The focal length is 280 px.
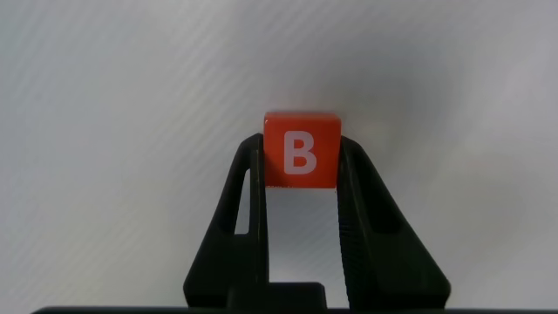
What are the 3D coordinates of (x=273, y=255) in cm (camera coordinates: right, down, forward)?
(0.0, 5.4, 15.3)

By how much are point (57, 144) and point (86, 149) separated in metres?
0.013

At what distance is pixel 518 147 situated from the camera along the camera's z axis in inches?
5.21

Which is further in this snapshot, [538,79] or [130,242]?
[130,242]

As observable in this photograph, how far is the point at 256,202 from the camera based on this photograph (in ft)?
0.292

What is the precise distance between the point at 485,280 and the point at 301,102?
14.8cm

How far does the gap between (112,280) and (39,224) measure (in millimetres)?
48

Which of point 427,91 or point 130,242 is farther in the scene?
point 130,242

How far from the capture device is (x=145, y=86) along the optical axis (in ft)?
0.402

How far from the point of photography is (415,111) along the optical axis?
0.126 meters

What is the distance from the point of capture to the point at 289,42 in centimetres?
11.6

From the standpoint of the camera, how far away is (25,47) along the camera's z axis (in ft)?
0.384

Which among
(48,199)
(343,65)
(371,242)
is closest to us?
(371,242)

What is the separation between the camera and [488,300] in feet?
0.539

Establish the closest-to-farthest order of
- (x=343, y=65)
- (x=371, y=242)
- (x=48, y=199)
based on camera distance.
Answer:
(x=371, y=242), (x=343, y=65), (x=48, y=199)

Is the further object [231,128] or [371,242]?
[231,128]

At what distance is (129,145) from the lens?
5.19 inches

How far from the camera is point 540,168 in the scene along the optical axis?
0.446ft

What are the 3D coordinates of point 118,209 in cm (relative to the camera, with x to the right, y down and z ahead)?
(-8.0, 2.7, 14.4)

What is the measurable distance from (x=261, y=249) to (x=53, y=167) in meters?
0.121

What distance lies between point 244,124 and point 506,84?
4.61 inches

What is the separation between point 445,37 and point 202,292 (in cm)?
13.0

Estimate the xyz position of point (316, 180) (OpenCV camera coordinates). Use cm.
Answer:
(1.8, 1.0, 11.7)
